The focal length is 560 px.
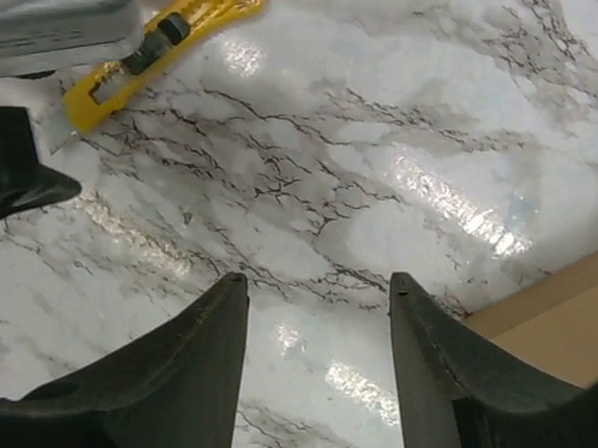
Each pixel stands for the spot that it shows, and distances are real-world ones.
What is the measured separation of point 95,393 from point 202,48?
26.3cm

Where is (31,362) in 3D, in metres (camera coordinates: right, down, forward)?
(-0.158, 0.082, 0.341)

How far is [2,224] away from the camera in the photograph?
331 mm

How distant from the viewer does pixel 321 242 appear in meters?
0.317

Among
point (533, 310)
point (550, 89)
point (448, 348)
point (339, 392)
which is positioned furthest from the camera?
point (339, 392)

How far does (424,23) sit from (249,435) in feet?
0.848

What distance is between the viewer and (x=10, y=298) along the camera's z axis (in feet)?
1.107

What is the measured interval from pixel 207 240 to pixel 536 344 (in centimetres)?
18.4

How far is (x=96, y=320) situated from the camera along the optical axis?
0.334 m

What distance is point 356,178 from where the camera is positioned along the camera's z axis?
31.0 centimetres

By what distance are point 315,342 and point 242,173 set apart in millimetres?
107

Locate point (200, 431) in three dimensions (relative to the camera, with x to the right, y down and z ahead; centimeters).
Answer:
(-1.8, 3.7, 10.1)

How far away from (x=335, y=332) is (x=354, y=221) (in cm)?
6.6

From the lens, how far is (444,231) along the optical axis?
1.017ft

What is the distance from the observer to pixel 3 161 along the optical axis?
139 mm

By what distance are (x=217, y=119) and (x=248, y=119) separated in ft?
0.057

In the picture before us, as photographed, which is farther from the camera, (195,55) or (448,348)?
(195,55)

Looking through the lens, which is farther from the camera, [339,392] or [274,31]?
[339,392]

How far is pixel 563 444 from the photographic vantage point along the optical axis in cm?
4.3

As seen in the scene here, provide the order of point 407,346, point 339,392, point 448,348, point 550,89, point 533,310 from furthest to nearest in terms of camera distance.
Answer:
point 339,392 → point 550,89 → point 533,310 → point 407,346 → point 448,348

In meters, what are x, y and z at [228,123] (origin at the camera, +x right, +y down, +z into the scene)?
(-0.039, -0.056, 0.313)

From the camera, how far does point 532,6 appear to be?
0.290 m

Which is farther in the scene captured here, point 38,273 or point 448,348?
point 38,273
